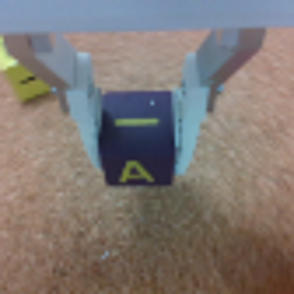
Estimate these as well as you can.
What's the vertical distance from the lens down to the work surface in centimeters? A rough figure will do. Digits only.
21
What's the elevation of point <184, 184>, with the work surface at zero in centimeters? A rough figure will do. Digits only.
0
